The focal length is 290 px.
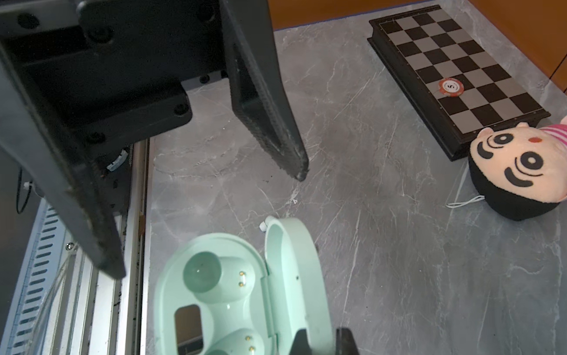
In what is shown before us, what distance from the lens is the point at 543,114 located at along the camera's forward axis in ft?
1.26

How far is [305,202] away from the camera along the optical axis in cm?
41.0

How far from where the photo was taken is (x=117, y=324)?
0.37m

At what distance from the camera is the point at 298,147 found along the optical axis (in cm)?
11.4

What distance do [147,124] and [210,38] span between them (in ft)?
0.17

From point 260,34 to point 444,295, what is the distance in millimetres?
334

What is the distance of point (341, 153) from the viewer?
446 mm

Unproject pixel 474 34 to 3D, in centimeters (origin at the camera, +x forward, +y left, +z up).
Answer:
(56.1, -40.1, 28.2)

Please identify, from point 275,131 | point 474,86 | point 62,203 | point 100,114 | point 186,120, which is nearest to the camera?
point 62,203

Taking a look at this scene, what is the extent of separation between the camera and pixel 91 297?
1.283 feet

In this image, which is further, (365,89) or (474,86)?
(365,89)

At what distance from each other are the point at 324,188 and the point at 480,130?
240mm

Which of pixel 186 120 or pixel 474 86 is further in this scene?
pixel 474 86

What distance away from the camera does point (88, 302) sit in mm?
384

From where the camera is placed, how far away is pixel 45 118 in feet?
0.34

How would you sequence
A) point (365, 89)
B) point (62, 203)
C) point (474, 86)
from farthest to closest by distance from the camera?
point (365, 89) > point (474, 86) > point (62, 203)

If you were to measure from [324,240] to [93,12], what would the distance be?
0.32m

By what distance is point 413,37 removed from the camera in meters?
0.52

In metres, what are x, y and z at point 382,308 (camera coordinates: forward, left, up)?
(0.324, -0.114, -0.141)

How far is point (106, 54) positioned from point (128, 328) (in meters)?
0.33

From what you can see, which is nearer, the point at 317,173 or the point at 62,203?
the point at 62,203

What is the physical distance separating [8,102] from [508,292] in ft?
1.40

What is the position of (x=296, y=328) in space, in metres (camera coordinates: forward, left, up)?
(0.103, -0.005, -0.049)
